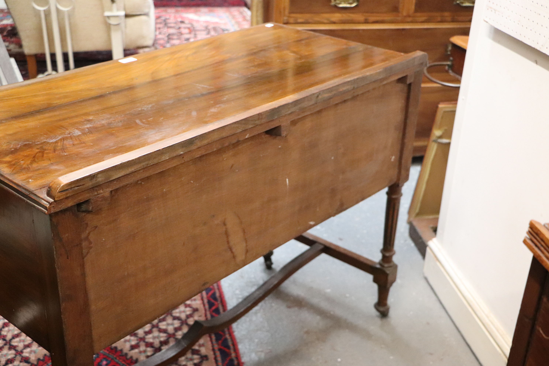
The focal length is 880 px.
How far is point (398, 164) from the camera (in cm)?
221.0
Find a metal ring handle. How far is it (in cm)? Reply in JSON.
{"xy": [439, 81], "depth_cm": 290.9}
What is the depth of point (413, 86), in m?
2.12
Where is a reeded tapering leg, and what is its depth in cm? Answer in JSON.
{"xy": [388, 248], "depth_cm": 236.5}
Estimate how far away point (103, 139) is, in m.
1.70
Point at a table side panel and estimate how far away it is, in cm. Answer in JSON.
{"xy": [234, 208], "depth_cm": 180.9}
